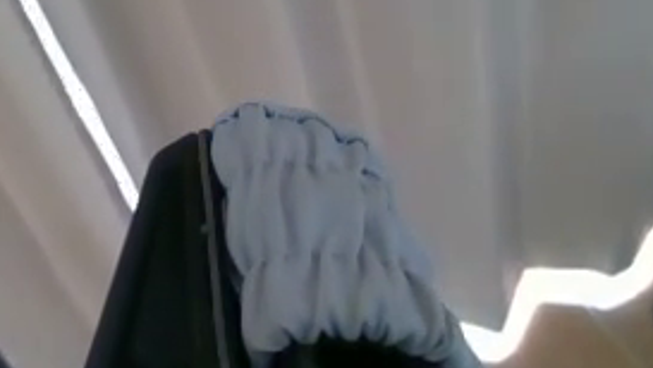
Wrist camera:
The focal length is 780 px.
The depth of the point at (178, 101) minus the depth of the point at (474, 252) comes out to -29.8 cm.
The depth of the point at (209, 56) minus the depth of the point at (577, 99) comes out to -22.2 cm.
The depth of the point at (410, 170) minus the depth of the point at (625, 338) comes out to -24.6 cm.
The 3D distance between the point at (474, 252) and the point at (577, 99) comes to 22.9 cm.
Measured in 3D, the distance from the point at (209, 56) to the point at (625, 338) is 76.6 cm.
